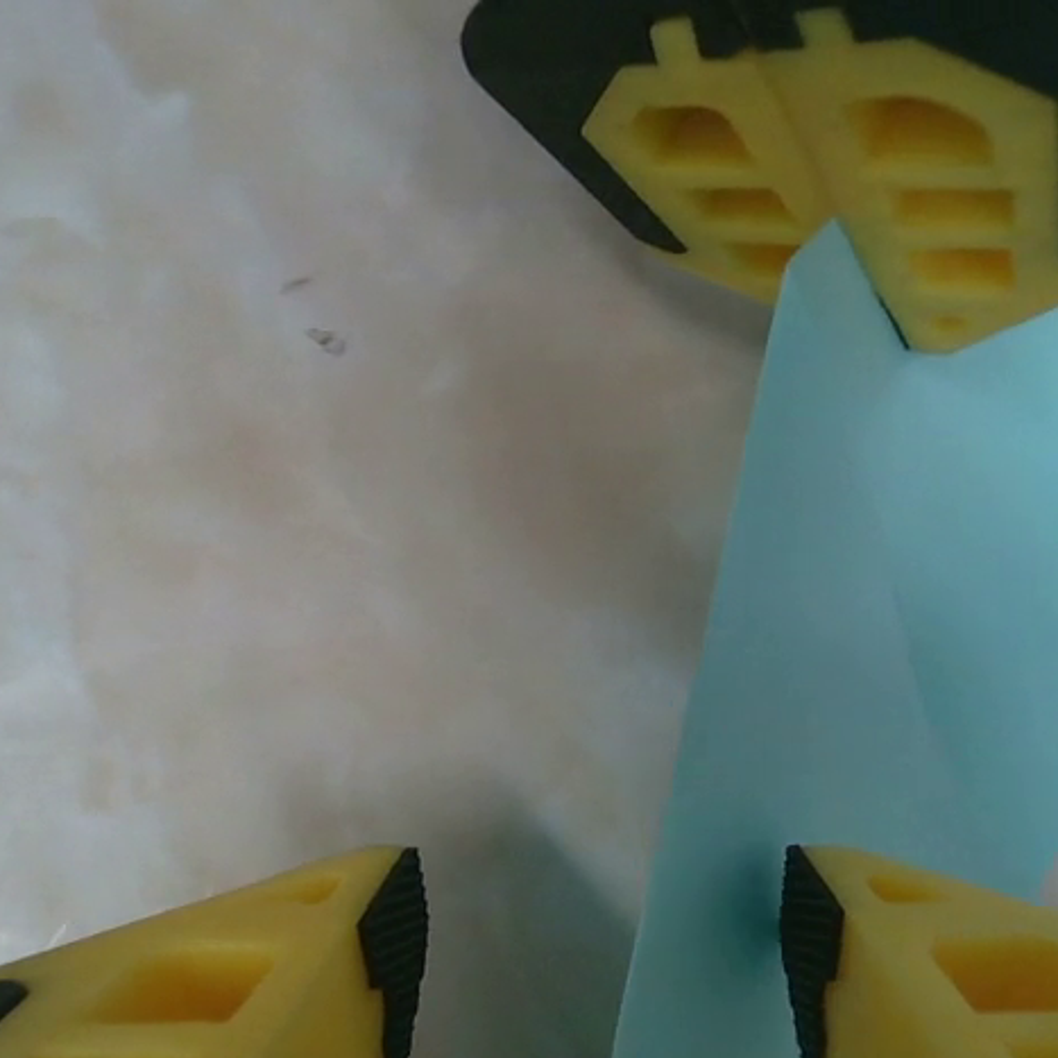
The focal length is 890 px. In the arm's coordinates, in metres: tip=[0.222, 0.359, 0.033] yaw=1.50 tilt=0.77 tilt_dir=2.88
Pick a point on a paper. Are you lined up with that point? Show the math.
Paper: pixel (986, 538)
Where the gripper would land, going straight down: (569, 879)
Error right in the image ≈ 0.064 m
Error up in the image ≈ 0.049 m
Image right, in the arm's axes = (cos(yaw), sin(yaw)) = (cos(1.50), sin(1.50)) = (0.071, 0.997)
Image up, in the arm's axes = (-sin(yaw), cos(yaw)) = (-0.997, 0.071)
Move = error right × image right + error up × image up = 0.064 × (0.071, 0.997) + 0.049 × (-0.997, 0.071) = (-0.044, 0.067) m
Target = tip + move = (0.222, 0.359) + (-0.044, 0.067) = (0.178, 0.426) m
Distance to move = √((-0.044)² + 0.067²) = 0.080 m
Lined up (within 0.02 m)? 0.080 ≥ 0.02, so no
